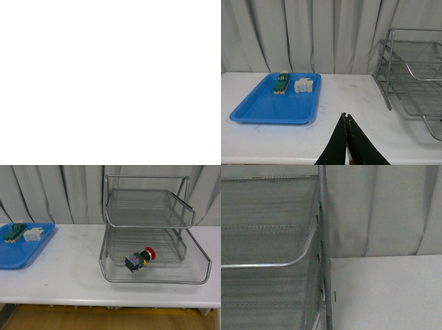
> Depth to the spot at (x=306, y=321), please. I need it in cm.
35.6 centimeters
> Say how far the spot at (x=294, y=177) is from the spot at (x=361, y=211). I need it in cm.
15.0 centimeters
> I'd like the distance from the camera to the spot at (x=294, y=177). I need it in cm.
68.0 centimeters
